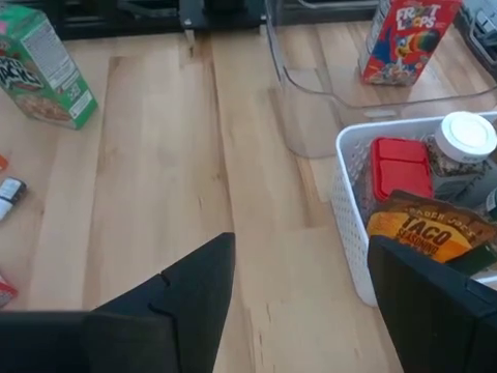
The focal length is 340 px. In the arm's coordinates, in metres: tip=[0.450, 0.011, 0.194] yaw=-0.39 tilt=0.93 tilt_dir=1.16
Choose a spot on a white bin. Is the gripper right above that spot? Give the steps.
White bin: pixel (356, 224)
Where the gripper would land: (281, 342)
Offset right in the picture: about 0.055 m
Offset up in the picture: about 0.076 m
Picture right, in the arm's axes = (cos(yaw), sin(yaw)) = (cos(-0.39), sin(-0.39)) = (0.925, -0.380)
Picture up, in the arm's axes = (-sin(yaw), cos(yaw)) = (0.380, 0.925)
Move = offset right * picture right + offset up * picture up = 0.055 * (0.925, -0.380) + 0.076 * (0.380, 0.925) = (0.080, 0.049) m
Target = tip + move = (0.450, 0.011) + (0.080, 0.049) = (0.530, 0.060) m
Length of the move = sqrt(0.080^2 + 0.049^2) = 0.094 m
Lined up (within 0.02 m)? 0.094 >= 0.02, so no
